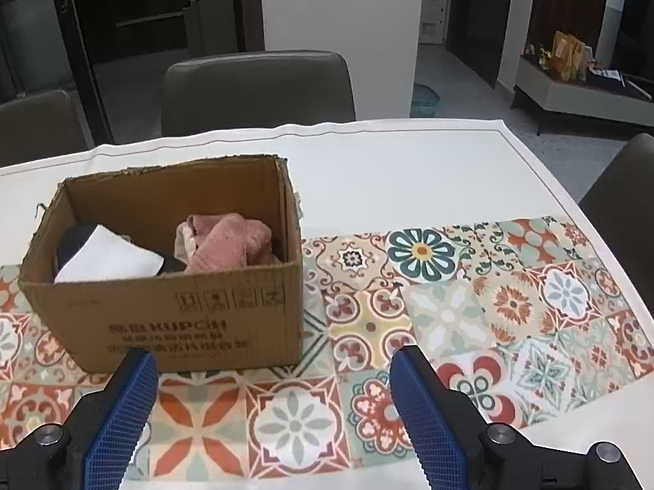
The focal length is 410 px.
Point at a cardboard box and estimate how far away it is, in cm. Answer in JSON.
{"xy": [239, 318], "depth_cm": 32.3}
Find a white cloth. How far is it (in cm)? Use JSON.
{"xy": [108, 256], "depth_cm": 36.8}
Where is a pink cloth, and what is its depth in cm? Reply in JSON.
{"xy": [228, 241], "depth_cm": 37.7}
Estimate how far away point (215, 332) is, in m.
0.336
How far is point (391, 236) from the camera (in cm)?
51.6
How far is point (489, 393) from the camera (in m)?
0.351
